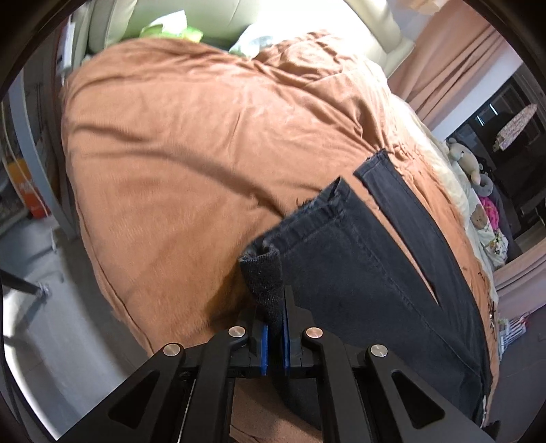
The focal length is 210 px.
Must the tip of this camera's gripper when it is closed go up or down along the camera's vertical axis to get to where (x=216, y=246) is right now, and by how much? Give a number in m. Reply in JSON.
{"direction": "up", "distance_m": 0.028}

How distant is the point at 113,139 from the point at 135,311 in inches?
5.41

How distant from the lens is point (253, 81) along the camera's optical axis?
31.7 cm

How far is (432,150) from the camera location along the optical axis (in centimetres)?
74.8

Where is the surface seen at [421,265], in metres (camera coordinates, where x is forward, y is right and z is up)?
(0.284, 0.244, -0.049)

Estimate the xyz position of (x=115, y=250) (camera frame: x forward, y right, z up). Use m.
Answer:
(0.100, -0.095, -0.008)

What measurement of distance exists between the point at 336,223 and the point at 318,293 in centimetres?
7.8

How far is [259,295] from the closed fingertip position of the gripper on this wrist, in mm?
34

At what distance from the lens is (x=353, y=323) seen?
15.6 cm

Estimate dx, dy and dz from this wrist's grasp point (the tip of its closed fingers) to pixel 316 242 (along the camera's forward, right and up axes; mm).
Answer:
(46, 37, 30)

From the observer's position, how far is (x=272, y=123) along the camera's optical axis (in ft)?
0.86

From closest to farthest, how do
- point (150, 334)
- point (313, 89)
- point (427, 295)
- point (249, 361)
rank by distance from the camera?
point (249, 361)
point (150, 334)
point (427, 295)
point (313, 89)

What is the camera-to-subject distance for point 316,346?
0.07m

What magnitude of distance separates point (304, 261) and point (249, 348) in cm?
9.5

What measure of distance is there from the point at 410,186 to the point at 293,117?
0.36 metres

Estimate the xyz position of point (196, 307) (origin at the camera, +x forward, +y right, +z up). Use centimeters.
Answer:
(11.0, -4.4, -4.1)

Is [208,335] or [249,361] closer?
[249,361]

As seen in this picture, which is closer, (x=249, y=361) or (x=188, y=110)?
(x=249, y=361)

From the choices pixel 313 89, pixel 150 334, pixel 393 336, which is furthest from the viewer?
pixel 313 89

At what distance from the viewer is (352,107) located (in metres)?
0.36

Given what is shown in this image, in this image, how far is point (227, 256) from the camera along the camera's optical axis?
13.5cm

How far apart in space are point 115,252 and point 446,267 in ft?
1.84

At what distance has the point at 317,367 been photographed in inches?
2.58

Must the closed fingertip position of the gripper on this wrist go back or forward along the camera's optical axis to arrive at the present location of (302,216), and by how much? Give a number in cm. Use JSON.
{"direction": "forward", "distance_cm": 5.0}

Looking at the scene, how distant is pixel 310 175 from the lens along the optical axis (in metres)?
0.24

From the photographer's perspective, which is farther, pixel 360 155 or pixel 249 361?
pixel 360 155

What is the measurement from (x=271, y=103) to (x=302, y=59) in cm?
16.6
